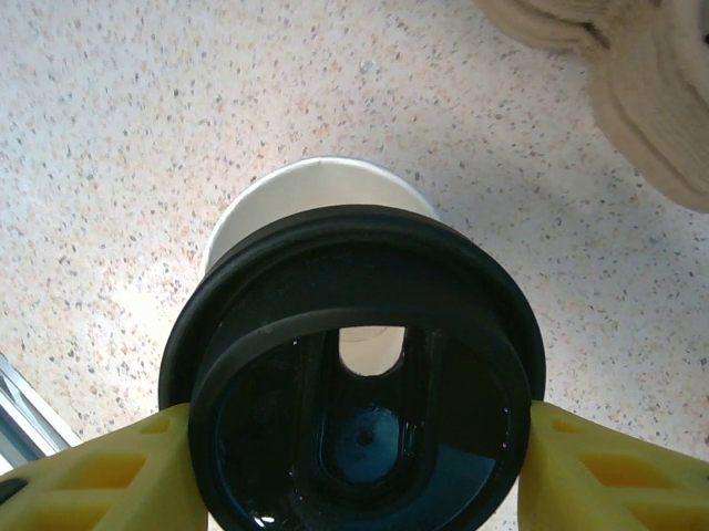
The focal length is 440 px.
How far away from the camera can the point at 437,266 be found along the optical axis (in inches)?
3.41

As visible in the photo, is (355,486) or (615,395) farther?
(615,395)

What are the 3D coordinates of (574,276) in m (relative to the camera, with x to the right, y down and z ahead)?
(0.124, 0.003, 0.244)

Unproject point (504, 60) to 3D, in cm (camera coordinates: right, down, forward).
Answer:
(8.7, -12.2, 25.1)

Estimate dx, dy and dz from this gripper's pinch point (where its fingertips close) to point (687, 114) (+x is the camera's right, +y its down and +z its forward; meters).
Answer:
(0.121, -0.092, 0.065)

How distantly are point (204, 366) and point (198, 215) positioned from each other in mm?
200

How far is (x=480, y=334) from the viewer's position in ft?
0.249

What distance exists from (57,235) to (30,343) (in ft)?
0.226

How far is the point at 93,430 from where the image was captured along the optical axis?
26.0 cm

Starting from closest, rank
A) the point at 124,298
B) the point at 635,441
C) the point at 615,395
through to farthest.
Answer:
1. the point at 635,441
2. the point at 615,395
3. the point at 124,298

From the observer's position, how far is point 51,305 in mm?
264

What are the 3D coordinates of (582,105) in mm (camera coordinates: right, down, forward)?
(130, -95, 247)

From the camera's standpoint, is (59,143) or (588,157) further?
(59,143)

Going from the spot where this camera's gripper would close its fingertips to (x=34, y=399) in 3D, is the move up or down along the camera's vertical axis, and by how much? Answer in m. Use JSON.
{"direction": "down", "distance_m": 0.045}

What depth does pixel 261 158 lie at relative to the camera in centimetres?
25.9

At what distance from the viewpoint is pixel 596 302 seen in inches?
9.56

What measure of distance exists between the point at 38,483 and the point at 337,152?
8.70 inches

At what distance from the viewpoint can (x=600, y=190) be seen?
24.5 cm

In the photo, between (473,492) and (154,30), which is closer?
(473,492)

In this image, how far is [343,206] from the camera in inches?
3.49

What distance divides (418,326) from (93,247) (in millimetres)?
257

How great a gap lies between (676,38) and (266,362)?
17.3cm

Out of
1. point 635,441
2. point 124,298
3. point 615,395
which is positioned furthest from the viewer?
point 124,298

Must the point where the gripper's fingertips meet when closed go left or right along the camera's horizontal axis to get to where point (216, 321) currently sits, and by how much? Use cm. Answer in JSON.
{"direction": "left", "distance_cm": 3.0}

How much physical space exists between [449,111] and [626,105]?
95 millimetres

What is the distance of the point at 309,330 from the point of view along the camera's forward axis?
72 mm

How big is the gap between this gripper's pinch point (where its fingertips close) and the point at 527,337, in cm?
4.1
